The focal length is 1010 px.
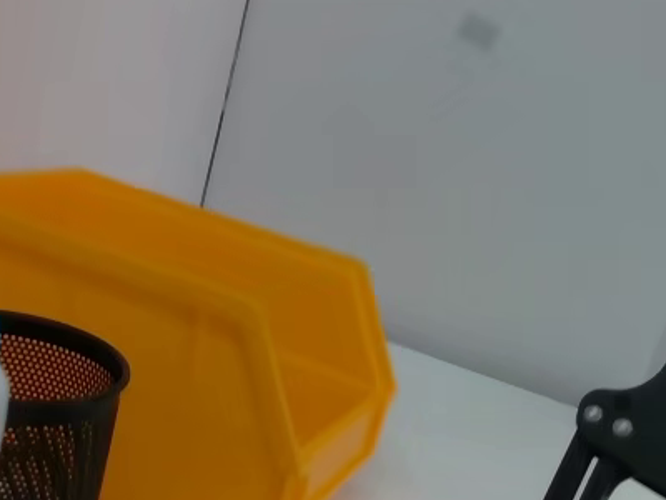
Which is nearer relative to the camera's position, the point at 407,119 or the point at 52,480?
the point at 52,480

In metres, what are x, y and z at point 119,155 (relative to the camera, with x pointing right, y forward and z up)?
(-0.155, 0.735, 0.068)

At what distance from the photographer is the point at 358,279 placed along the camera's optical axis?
0.514 metres

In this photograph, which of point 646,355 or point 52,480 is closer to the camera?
point 52,480

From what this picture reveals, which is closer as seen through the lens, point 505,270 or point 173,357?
point 173,357

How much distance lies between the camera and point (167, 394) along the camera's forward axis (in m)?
0.421

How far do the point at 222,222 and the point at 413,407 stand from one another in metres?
0.224

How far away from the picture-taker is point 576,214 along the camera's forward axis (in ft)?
2.628

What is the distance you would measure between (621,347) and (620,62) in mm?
220

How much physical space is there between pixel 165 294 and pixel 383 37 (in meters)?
0.473

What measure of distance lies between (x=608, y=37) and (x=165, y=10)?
0.331m

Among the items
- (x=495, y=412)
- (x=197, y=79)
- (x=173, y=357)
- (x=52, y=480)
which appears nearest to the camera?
(x=52, y=480)

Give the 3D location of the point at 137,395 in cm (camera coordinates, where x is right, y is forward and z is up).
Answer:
(-8.3, 42.7, -6.2)

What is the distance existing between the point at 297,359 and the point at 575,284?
352 mm

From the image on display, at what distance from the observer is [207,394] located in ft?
1.355

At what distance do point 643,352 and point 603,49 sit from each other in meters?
0.236

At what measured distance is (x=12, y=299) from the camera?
0.440 metres

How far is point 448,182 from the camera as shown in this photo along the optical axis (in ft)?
2.715

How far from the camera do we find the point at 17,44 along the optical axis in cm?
59.1

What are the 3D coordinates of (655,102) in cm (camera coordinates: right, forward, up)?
(24.1, 77.3, 11.0)

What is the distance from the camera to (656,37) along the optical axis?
76.8 centimetres

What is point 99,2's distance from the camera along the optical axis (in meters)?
0.654

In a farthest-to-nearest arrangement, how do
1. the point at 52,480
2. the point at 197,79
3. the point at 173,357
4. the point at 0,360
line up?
the point at 197,79, the point at 173,357, the point at 0,360, the point at 52,480
